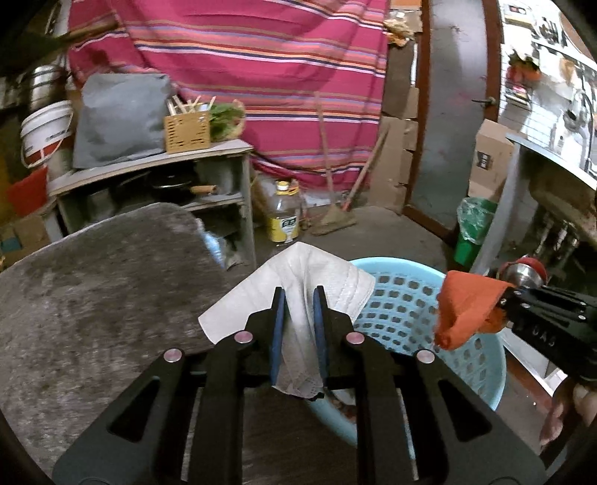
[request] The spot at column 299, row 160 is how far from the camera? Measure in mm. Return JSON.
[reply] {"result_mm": 1260}
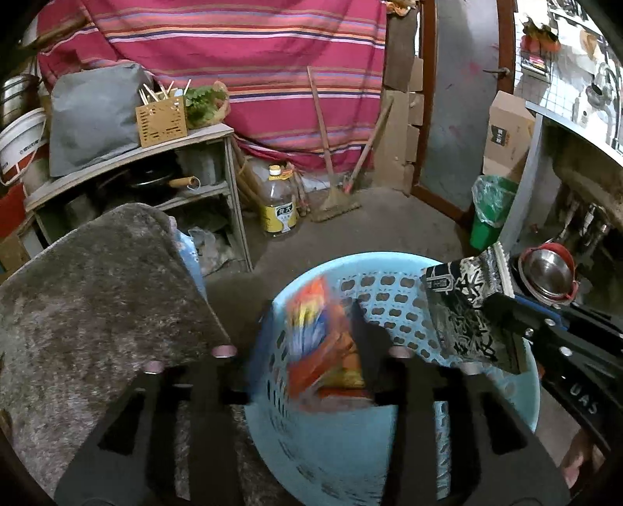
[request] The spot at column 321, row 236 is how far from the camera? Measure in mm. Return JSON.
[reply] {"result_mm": 1129}
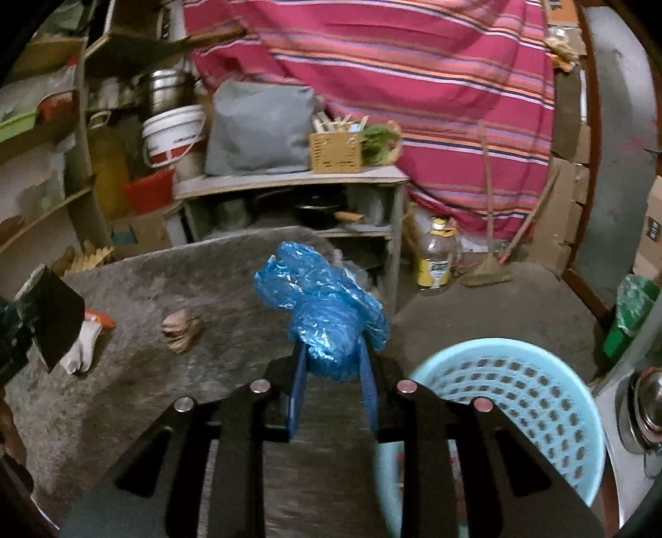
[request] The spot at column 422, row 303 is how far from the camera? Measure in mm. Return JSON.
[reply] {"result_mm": 1041}
